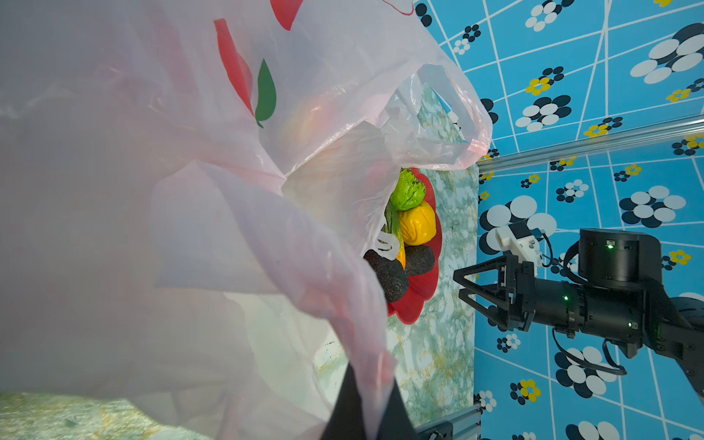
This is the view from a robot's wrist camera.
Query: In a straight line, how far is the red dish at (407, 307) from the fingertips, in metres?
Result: about 0.321 m
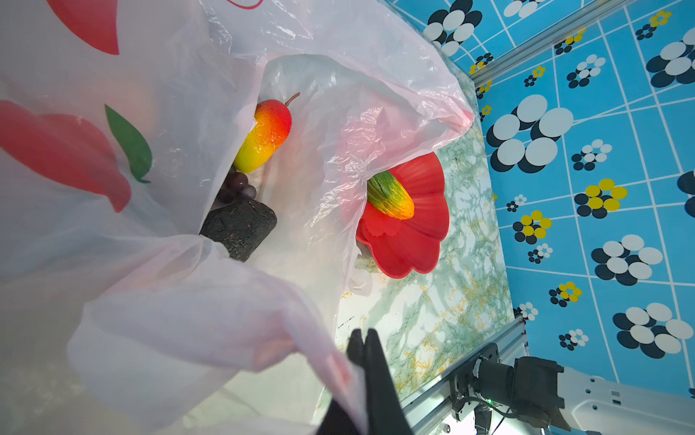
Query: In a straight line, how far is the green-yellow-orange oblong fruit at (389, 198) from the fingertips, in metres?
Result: about 0.276 m
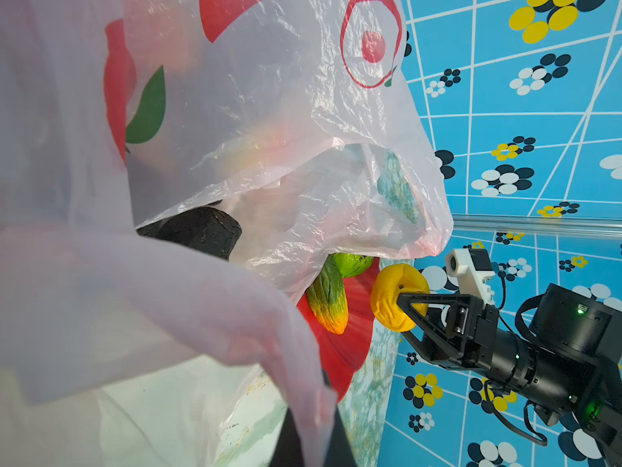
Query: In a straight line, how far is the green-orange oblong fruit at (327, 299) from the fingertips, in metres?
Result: about 0.264 m
